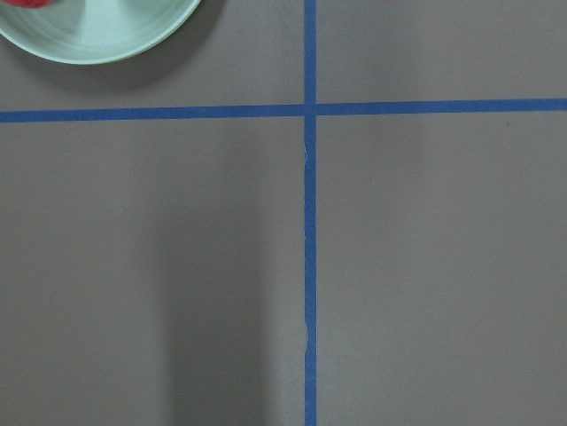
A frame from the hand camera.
[INFO] the point at (453, 42) depth from viewpoint: 344 millimetres
[INFO] depth of the point at (491, 97): 343 millimetres
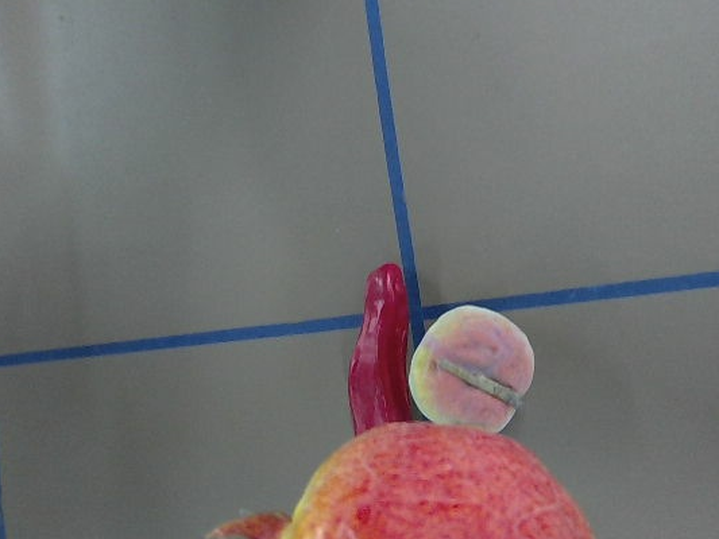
[INFO] the point at (698, 317) depth from viewpoint: 394 millimetres
[INFO] depth of the point at (331, 270): 472 millimetres
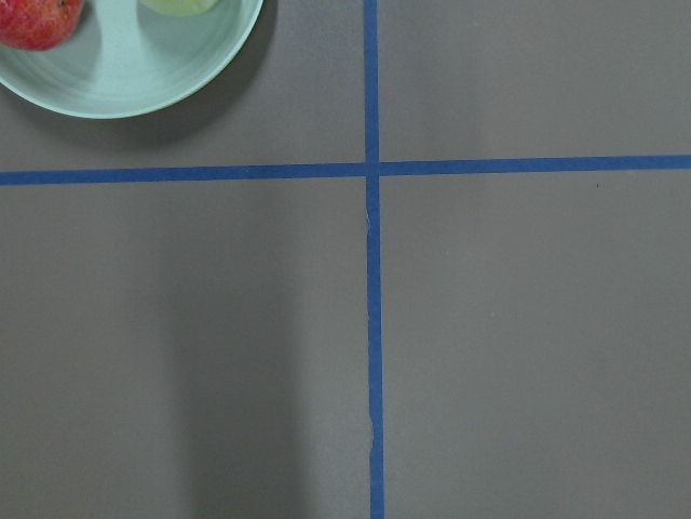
[INFO] the point at (267, 267) depth from viewpoint: 370 millimetres
[INFO] depth of the point at (240, 369): 371 millimetres
